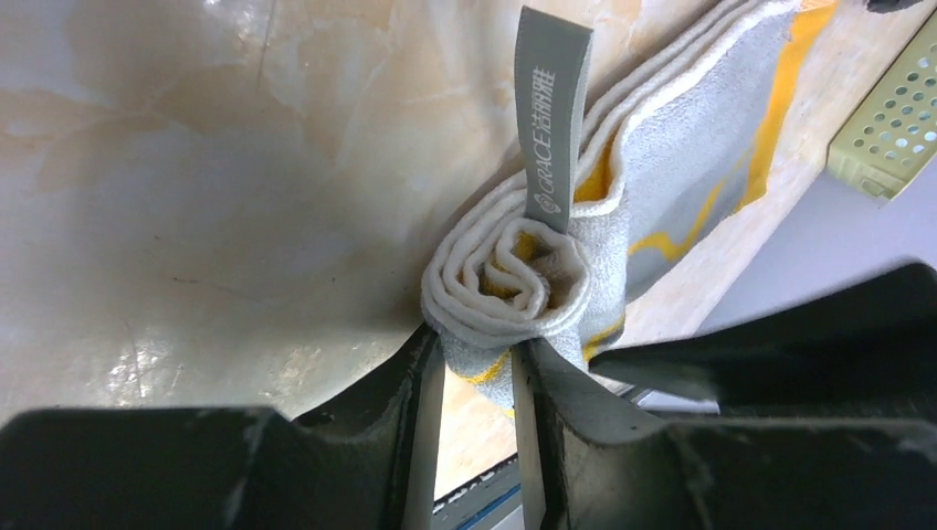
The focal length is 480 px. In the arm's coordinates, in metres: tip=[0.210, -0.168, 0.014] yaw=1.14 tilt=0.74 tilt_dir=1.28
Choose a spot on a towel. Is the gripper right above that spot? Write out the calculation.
Towel: pixel (525, 282)
Going straight down, the gripper lands at: (455, 308)
Offset right in the image ≈ 0.006 m
Offset up in the image ≈ 0.026 m
Image right, in the arm's axes = (cos(yaw), sin(yaw)) = (cos(1.14), sin(1.14)) = (0.418, 0.909)
Image up, in the arm's axes = (-sin(yaw), cos(yaw)) = (-0.909, 0.418)
Move = offset right × image right + offset up × image up = 0.006 × (0.418, 0.909) + 0.026 × (-0.909, 0.418) = (-0.021, 0.016) m
Goal = tip + move = (0.210, -0.168) + (-0.021, 0.016) = (0.189, -0.152) m
Length of the move = √((-0.021)² + 0.016²) = 0.026 m
Lined up (within 0.02 m)? 0.026 ≥ 0.02, so no
